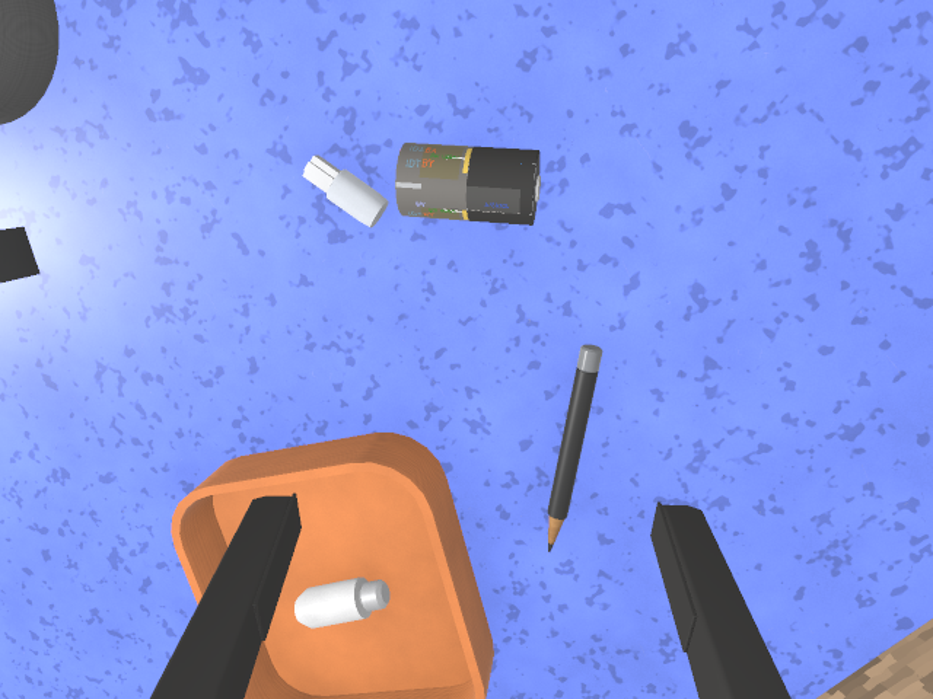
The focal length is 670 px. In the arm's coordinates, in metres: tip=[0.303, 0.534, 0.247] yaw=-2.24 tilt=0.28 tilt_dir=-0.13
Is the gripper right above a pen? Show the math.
Pen: pixel (573, 439)
Going straight down, the gripper lands at: (545, 282)
Gap right in the picture ≈ 0.019 m
Gap up in the picture ≈ -0.077 m
Picture right, in the arm's axes = (cos(yaw), sin(yaw)) = (cos(-2.24), sin(-2.24)) = (-0.620, -0.784)
Picture up, in the arm's axes = (-sin(yaw), cos(yaw)) = (0.784, -0.620)
Move = gap right × picture right + gap up × picture up = 0.019 × (-0.620, -0.784) + (-0.077) × (0.784, -0.620) = (-0.072, 0.033) m
Goal = tip + move = (0.303, 0.534) + (-0.072, 0.033) = (0.231, 0.567) m
Length of the move = √((-0.072)² + 0.033²) = 0.079 m
Lined up (within 0.02 m)? 0.079 ≥ 0.02, so no
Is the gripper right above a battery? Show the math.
Battery: pixel (468, 182)
Going straight down, the gripper lands at: (545, 282)
Gap right in the picture ≈ -0.033 m
Gap up in the picture ≈ 0.049 m
Picture right, in the arm's axes = (cos(yaw), sin(yaw)) = (cos(-2.24), sin(-2.24)) = (-0.620, -0.784)
Picture up, in the arm's axes = (-sin(yaw), cos(yaw)) = (0.784, -0.620)
Move = gap right × picture right + gap up × picture up = -0.033 × (-0.620, -0.784) + 0.049 × (0.784, -0.620) = (0.059, -0.005) m
Goal = tip + move = (0.303, 0.534) + (0.059, -0.005) = (0.362, 0.529) m
Length of the move = √(0.059² + (-0.005)²) = 0.059 m
Lined up (within 0.02 m)? 0.059 ≥ 0.02, so no
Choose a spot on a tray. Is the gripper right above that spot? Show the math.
Tray: pixel (350, 548)
Going straight down, the gripper lands at: (545, 282)
Gap right in the picture ≈ -0.104 m
Gap up in the picture ≈ -0.162 m
Picture right, in the arm's axes = (cos(yaw), sin(yaw)) = (cos(-2.24), sin(-2.24)) = (-0.620, -0.784)
Picture up, in the arm's axes = (-sin(yaw), cos(yaw)) = (0.784, -0.620)
Move = gap right × picture right + gap up × picture up = -0.104 × (-0.620, -0.784) + (-0.162) × (0.784, -0.620) = (-0.063, 0.182) m
Goal = tip + move = (0.303, 0.534) + (-0.063, 0.182) = (0.240, 0.716) m
Length of the move = √((-0.063)² + 0.182²) = 0.193 m
Lined up (within 0.02 m)? 0.193 ≥ 0.02, so no
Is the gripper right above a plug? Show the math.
Plug: pixel (346, 191)
Going straight down, the gripper lands at: (545, 282)
Gap right in the picture ≈ -0.096 m
Gap up in the picture ≈ 0.042 m
Picture right, in the arm's axes = (cos(yaw), sin(yaw)) = (cos(-2.24), sin(-2.24)) = (-0.620, -0.784)
Picture up, in the arm's axes = (-sin(yaw), cos(yaw)) = (0.784, -0.620)
Move = gap right × picture right + gap up × picture up = -0.096 × (-0.620, -0.784) + 0.042 × (0.784, -0.620) = (0.092, 0.049) m
Goal = tip + move = (0.303, 0.534) + (0.092, 0.049) = (0.395, 0.583) m
Length of the move = √(0.092² + 0.049²) = 0.104 m
Lined up (within 0.02 m)? 0.104 ≥ 0.02, so no
